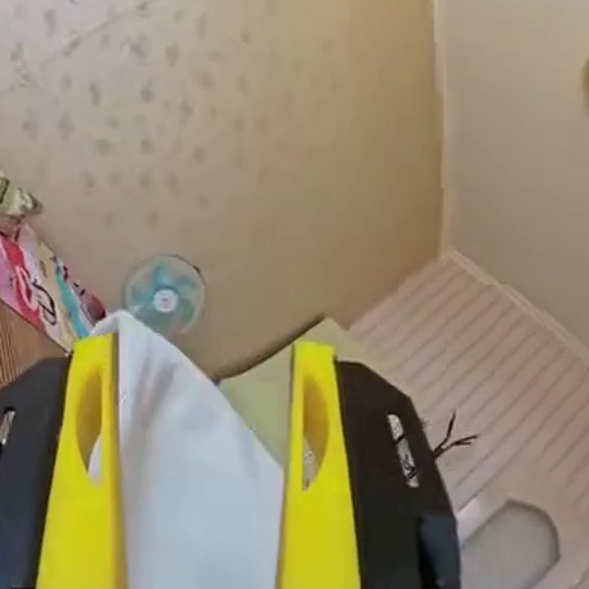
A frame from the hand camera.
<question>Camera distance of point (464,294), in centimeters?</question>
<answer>360.3 centimeters</answer>
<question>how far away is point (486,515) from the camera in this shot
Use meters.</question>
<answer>2.489 meters</answer>
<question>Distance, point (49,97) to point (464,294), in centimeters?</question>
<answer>333.2 centimeters</answer>
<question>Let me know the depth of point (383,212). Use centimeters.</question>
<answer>308.9 centimeters</answer>
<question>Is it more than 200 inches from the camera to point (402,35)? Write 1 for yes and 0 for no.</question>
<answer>0</answer>
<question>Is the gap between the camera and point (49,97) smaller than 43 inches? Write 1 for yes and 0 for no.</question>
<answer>0</answer>
